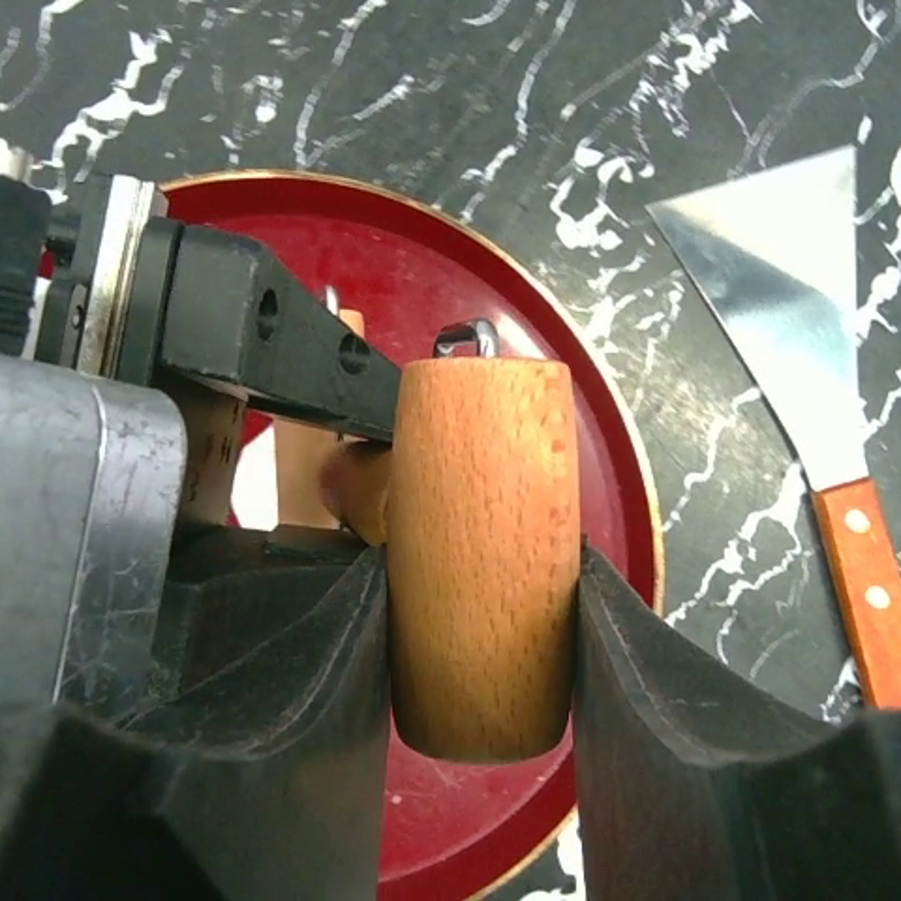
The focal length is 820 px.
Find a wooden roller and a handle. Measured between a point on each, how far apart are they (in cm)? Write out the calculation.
Wooden roller: at (485, 496), depth ≈ 11.7 cm
Handle: at (866, 571), depth ≈ 31.0 cm
Offset in the image plane ≈ 14.8 cm
Depth offset = 31.0 - 11.7 = 19.3 cm
Distance = √(offset in the image plane² + depth offset²) = √(14.8² + 19.3²) = 24.3 cm
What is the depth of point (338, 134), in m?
0.326
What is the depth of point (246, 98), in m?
0.327
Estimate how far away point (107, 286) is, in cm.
12.1
